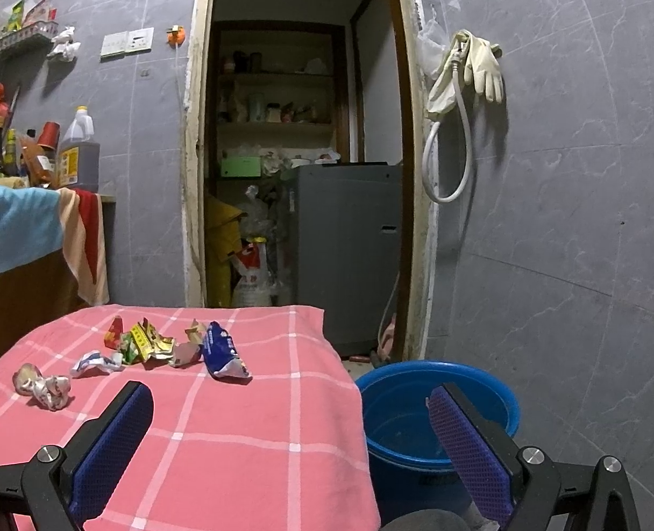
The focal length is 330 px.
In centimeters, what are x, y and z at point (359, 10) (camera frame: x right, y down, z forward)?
(27.5, -171.5, 172.7)

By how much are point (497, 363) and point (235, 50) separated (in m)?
2.399

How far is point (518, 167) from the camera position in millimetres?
744

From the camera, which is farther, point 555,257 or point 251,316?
point 555,257

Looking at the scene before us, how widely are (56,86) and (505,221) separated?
1.414 meters

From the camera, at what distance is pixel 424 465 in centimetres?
31.9

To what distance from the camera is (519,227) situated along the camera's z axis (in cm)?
76.4

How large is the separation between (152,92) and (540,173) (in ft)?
3.484

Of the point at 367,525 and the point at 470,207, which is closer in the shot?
the point at 367,525

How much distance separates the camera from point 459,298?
1045 millimetres

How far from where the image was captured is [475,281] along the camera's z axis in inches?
37.82

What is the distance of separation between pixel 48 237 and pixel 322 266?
1.027 m

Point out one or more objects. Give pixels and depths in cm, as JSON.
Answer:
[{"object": "blue bucket", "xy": [400, 417], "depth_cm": 56.4}, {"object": "blue packet", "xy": [224, 351], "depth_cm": 39.9}]

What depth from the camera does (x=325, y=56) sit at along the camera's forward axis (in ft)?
6.833

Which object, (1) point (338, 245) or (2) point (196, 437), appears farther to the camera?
(1) point (338, 245)

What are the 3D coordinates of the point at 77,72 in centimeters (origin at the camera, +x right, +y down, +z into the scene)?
(-74.7, -63.3, 67.9)

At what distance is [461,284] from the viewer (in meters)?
1.035

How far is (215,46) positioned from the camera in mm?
1840
